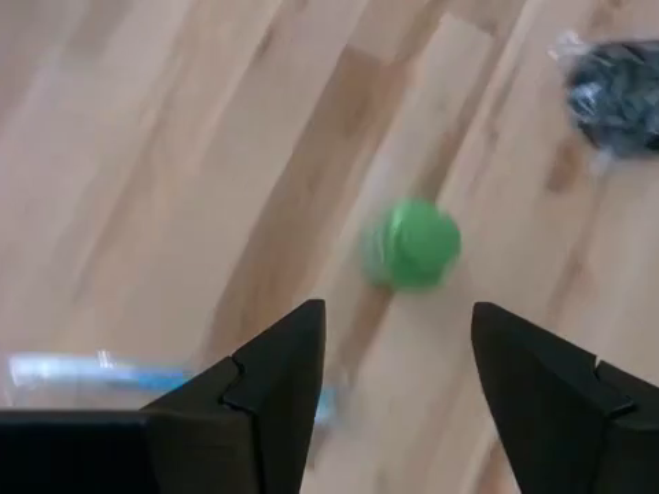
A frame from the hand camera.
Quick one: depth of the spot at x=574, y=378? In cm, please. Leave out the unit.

6.5

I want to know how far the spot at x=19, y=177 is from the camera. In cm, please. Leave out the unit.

24.4

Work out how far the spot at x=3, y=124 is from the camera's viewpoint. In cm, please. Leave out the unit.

24.6

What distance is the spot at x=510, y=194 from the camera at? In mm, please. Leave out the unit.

261

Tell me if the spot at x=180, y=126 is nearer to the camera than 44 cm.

yep

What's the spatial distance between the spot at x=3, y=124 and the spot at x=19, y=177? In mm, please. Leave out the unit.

30

